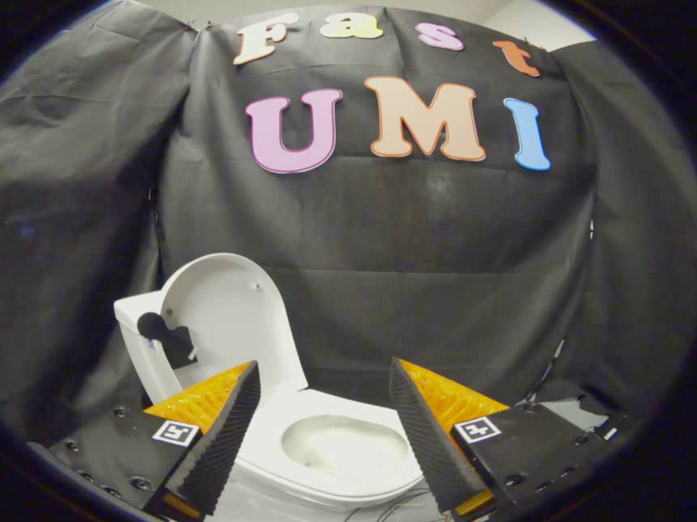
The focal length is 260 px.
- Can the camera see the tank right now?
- yep
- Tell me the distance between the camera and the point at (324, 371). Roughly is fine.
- about 796 mm
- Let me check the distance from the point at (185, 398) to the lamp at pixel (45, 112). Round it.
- not visible
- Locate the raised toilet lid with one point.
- (231, 318)
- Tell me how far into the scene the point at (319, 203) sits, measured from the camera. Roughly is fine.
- about 726 mm
